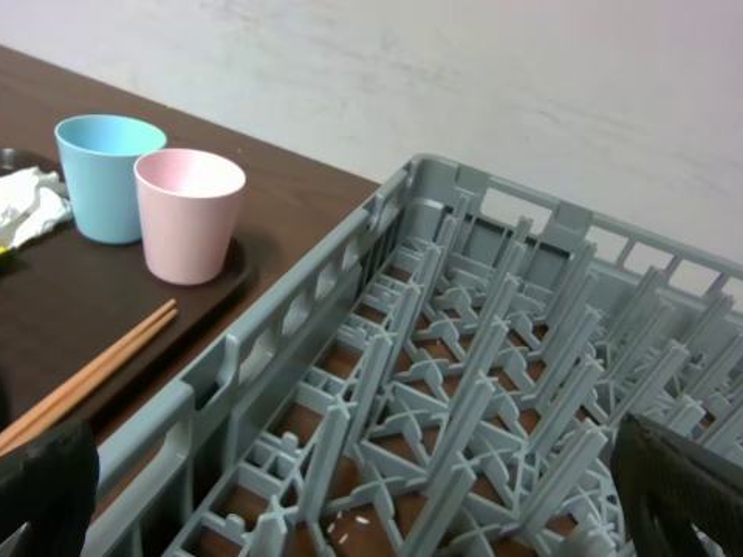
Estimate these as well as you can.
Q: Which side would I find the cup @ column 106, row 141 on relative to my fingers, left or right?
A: left
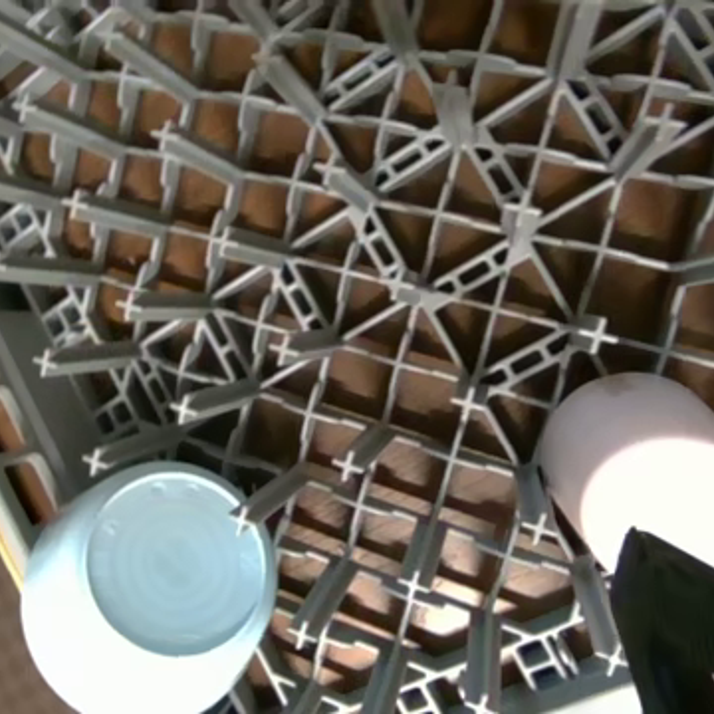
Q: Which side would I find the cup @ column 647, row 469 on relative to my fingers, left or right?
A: right
